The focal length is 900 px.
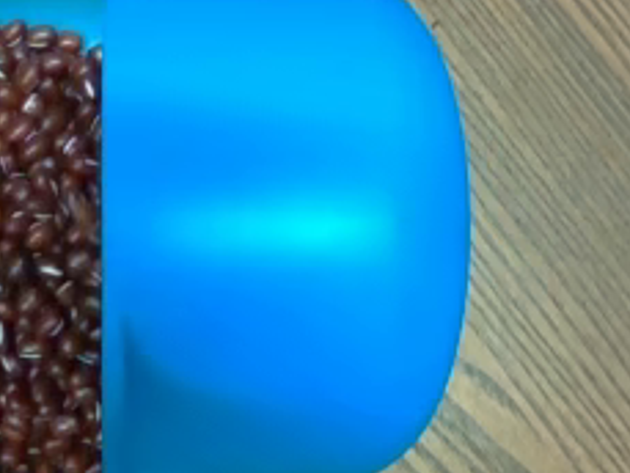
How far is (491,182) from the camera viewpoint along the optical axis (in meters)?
0.30

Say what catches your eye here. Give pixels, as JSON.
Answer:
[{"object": "lighter blue scoop", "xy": [290, 235]}]

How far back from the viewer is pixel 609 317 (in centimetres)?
30.8

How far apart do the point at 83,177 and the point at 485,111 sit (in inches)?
5.78

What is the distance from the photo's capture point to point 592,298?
30.7cm

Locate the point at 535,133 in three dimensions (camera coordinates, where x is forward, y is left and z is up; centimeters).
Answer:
(30.8, -6.9, 3.3)

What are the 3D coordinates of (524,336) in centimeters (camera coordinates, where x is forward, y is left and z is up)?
(30.0, -6.4, -3.2)

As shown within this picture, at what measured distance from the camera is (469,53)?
0.30 metres

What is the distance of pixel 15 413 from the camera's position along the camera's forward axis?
0.679ft

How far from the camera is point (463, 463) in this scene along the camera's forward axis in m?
0.29

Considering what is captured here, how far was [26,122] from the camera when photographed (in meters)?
0.21

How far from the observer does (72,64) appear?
0.22 metres
